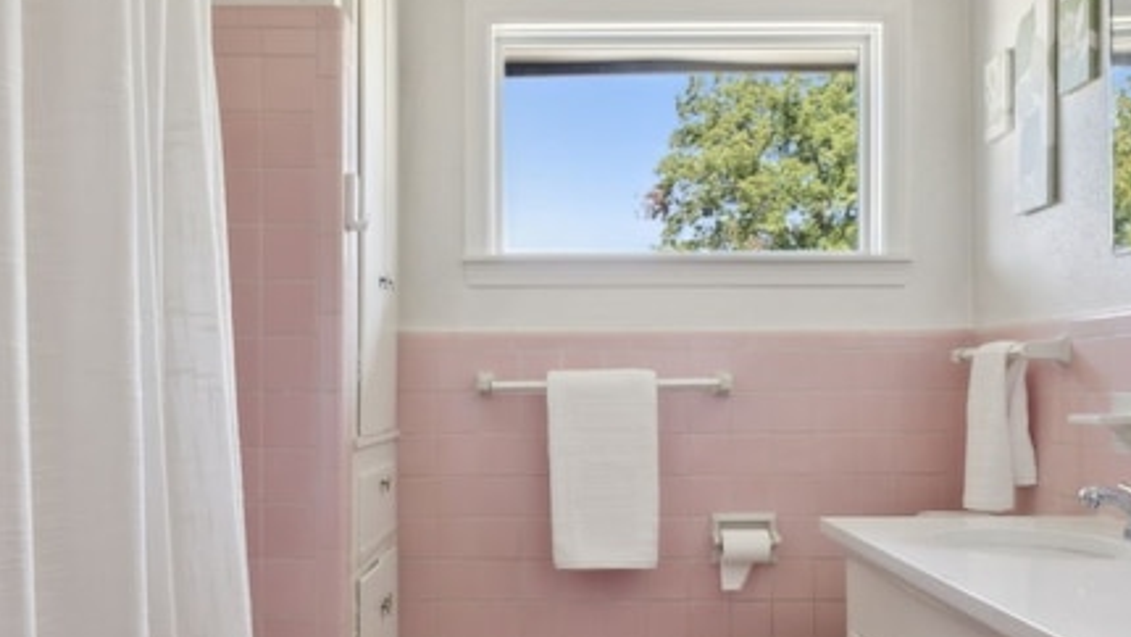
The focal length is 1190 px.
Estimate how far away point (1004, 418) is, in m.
2.479
